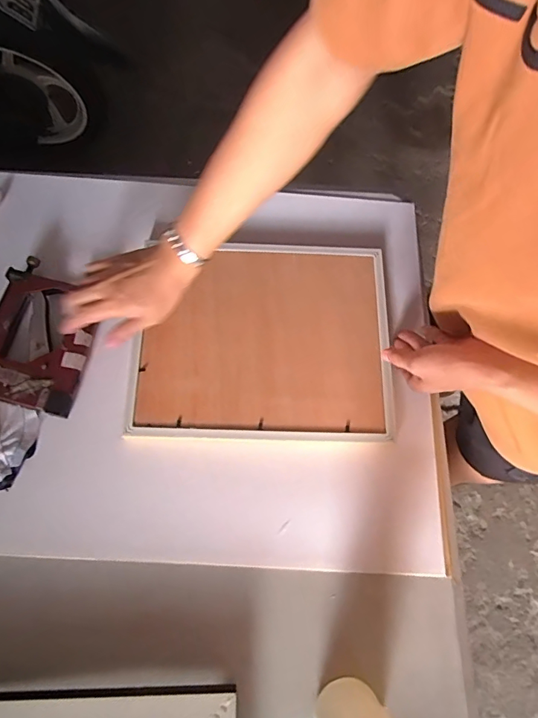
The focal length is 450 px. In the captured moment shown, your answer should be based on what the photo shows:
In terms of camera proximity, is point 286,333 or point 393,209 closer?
point 286,333

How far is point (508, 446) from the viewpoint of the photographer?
0.552m

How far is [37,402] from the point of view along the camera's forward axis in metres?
0.531

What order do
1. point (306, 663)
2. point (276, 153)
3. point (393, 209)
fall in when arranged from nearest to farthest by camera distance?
point (276, 153)
point (306, 663)
point (393, 209)

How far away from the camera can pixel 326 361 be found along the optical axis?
58.1cm

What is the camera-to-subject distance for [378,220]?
0.644 m

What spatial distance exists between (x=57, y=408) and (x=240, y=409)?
21.7 centimetres

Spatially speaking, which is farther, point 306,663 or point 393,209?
point 393,209

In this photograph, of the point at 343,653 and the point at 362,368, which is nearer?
the point at 343,653

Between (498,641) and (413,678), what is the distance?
836 mm

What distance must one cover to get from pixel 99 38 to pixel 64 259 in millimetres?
1144

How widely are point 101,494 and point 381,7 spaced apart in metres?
0.514

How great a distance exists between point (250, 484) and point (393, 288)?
31.9 cm

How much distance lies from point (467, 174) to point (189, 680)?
1.718ft

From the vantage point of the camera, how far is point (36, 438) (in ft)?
1.736

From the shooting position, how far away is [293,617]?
0.498 m

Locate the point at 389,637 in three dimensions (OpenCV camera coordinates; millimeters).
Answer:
(129, 298, 497)

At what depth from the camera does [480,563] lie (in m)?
1.196

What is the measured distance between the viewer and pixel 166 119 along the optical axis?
1.835 m

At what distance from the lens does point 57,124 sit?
4.658 ft

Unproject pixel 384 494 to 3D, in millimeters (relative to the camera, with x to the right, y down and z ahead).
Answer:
(133, 156, 530)

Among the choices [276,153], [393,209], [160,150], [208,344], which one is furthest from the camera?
[160,150]

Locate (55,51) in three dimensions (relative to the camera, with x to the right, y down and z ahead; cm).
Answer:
(-59.0, -84.9, 120.8)
